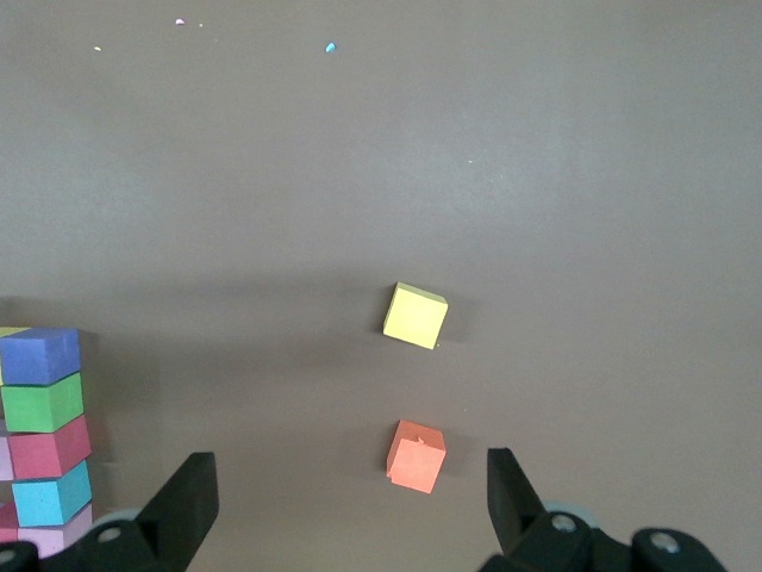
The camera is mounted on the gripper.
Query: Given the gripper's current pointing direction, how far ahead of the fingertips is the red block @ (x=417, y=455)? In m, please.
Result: approximately 0.389m
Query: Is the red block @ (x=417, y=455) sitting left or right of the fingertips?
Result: right
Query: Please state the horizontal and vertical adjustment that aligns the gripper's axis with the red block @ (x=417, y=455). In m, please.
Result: right: 0.056m, down: 0.196m
